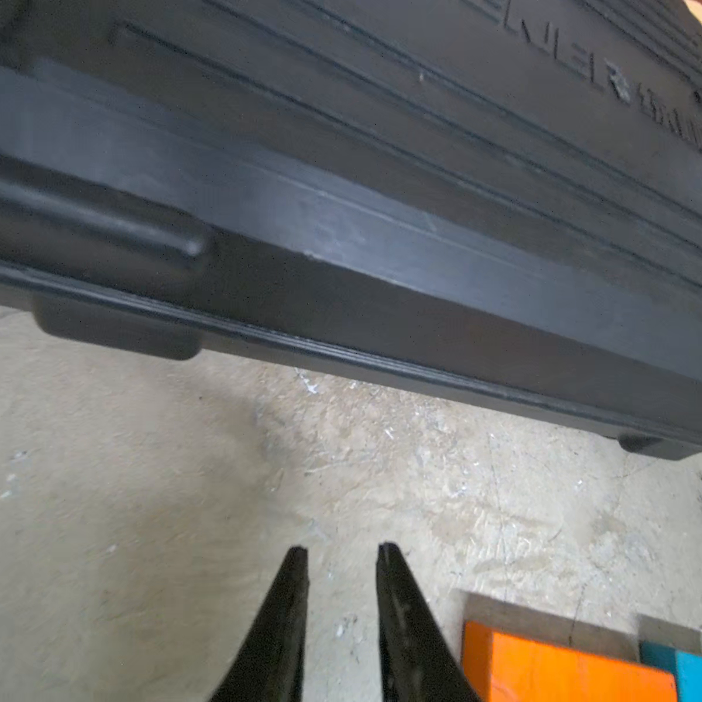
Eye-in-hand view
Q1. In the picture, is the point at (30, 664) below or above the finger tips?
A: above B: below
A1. B: below

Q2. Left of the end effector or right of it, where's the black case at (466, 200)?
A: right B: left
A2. A: right

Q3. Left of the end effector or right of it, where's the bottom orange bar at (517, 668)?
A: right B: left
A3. A: right

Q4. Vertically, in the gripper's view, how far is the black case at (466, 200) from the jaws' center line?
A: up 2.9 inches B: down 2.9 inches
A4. A: up 2.9 inches

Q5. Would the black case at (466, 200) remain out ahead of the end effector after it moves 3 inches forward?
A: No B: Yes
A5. A: No

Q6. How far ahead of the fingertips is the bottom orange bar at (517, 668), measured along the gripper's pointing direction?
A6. 0.3 inches.

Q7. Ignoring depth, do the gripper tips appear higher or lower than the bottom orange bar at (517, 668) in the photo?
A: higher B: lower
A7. A: higher

